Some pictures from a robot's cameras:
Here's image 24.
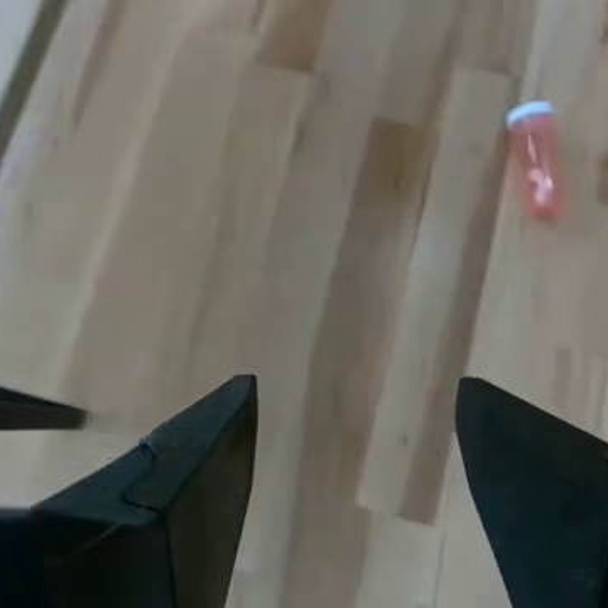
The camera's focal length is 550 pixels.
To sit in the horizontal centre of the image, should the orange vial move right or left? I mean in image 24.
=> left
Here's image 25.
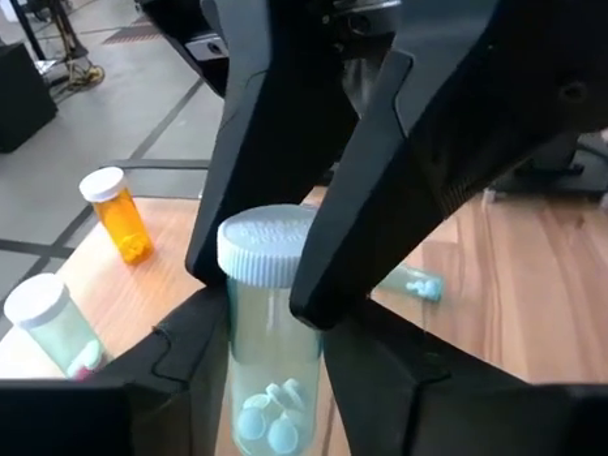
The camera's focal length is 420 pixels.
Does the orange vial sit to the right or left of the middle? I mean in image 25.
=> left
